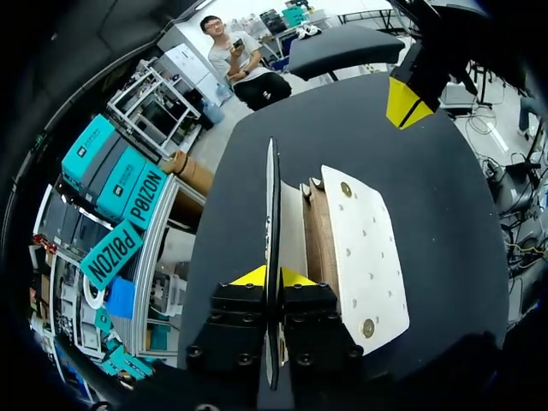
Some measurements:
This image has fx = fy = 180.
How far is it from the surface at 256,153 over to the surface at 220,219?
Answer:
Roughly 8.3 inches.
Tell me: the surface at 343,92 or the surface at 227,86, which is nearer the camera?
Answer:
The surface at 343,92.
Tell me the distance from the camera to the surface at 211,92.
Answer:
The depth is 137.5 inches.
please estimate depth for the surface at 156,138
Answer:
The camera is 91.6 inches from the surface at 156,138.
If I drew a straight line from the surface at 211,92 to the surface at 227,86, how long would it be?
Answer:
roughly 19.8 inches
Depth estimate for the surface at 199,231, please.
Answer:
The depth is 18.6 inches.
